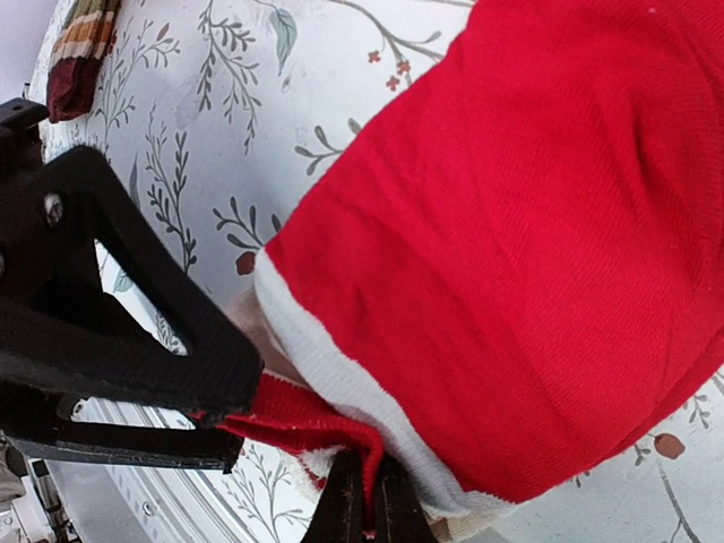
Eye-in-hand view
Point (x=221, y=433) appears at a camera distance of 95mm.
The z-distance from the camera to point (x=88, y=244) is 85mm.
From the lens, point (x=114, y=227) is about 83mm away.
